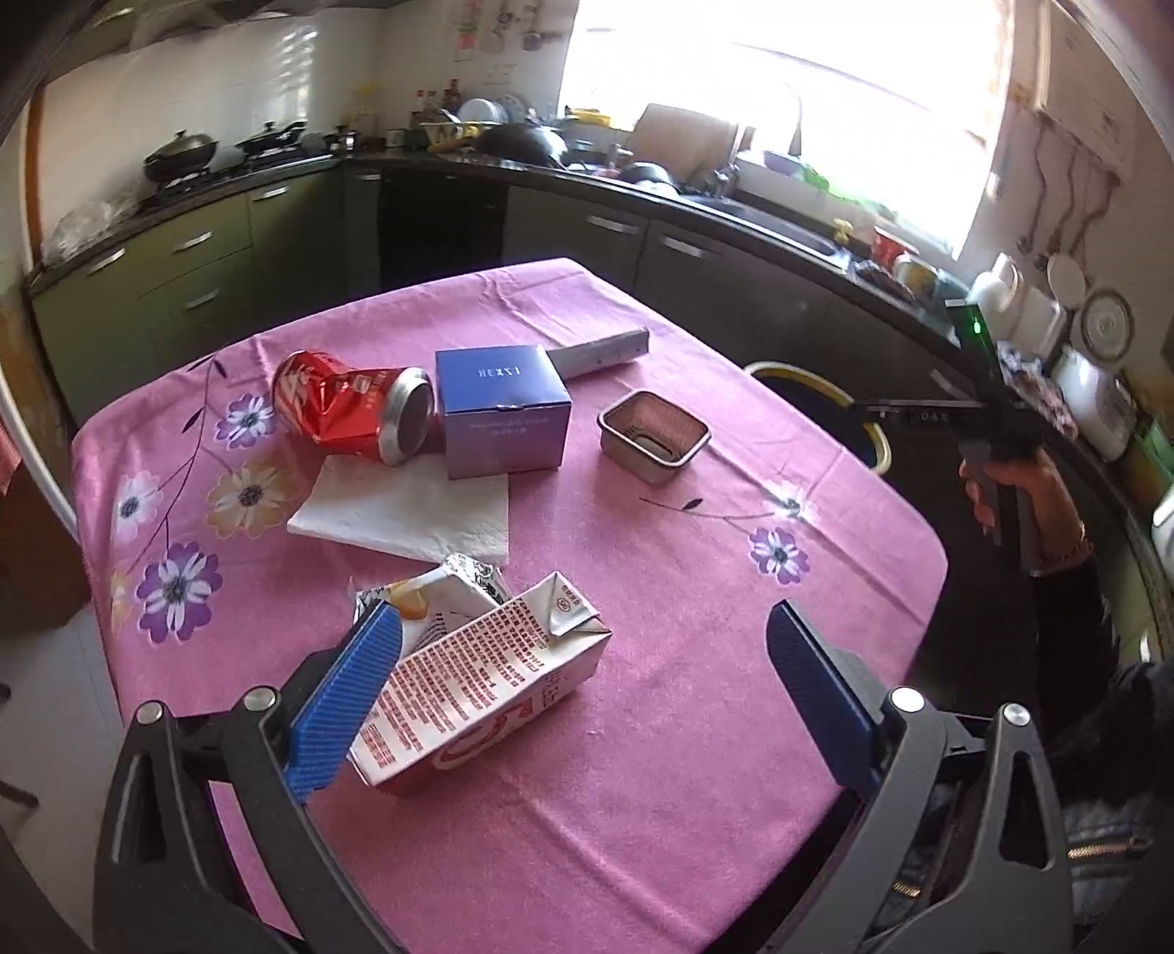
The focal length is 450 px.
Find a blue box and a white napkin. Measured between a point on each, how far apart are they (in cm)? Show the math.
Blue box: pixel (503, 412), depth ≈ 25.6 cm
White napkin: pixel (404, 507), depth ≈ 25.3 cm
Gap across the image ≈ 8.1 cm
Depth gap = 25.6 - 25.3 = 0.3 cm
Straight-line distance = √(gap across the image² + depth gap²) = √(8.1² + 0.3²) = 8.1 cm
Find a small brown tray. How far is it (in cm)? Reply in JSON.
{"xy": [654, 434], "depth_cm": 34.7}
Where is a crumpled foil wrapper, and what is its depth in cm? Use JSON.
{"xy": [470, 573], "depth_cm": 20.7}
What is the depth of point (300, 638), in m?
0.189
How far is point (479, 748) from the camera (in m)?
0.163
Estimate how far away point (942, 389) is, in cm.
64.1
